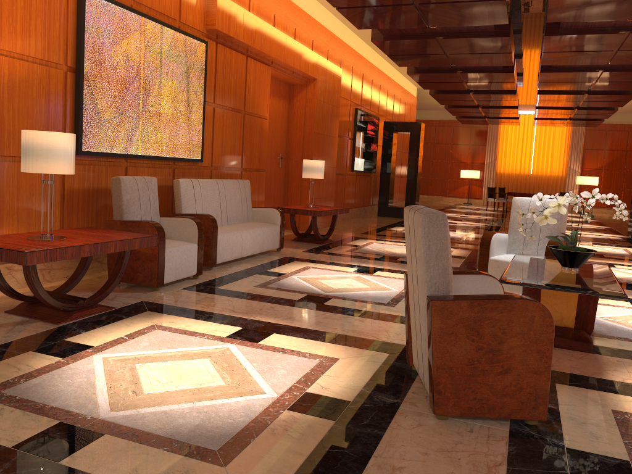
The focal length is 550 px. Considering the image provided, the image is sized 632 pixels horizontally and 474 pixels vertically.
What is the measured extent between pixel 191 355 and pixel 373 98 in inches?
449

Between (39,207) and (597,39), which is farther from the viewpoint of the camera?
(597,39)

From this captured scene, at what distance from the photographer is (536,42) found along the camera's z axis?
11.9m

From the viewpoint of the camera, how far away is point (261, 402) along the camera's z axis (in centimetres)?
261

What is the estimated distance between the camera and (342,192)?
12.1m

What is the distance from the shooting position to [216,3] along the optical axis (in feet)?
21.4

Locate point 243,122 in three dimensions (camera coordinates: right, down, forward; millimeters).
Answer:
(-1023, -1307, 7718)

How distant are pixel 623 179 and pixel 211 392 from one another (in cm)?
2395

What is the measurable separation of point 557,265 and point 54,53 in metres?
4.43

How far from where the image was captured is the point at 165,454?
210 centimetres

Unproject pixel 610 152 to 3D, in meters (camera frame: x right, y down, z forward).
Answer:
(12.18, -2.61, 22.66)

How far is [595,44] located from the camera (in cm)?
837

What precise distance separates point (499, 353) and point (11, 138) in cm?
387

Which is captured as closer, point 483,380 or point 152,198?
point 483,380

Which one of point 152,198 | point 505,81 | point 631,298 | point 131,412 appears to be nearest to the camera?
point 131,412

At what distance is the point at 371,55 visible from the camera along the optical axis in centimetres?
1350

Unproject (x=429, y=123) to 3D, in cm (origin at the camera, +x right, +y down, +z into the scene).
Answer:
(523, -425, 2527)

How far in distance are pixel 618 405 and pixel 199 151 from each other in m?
5.12

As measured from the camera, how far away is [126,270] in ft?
15.6

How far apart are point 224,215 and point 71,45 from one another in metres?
2.62

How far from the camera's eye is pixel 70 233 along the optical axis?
4123 millimetres

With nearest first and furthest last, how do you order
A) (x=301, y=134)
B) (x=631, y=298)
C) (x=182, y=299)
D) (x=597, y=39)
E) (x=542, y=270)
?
(x=542, y=270), (x=182, y=299), (x=631, y=298), (x=597, y=39), (x=301, y=134)
